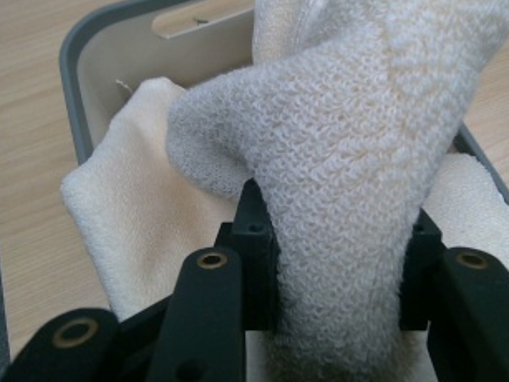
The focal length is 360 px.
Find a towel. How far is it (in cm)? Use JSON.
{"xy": [329, 122], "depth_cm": 7.9}
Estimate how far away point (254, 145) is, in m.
0.088
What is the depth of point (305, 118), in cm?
8.0
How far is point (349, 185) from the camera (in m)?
0.077
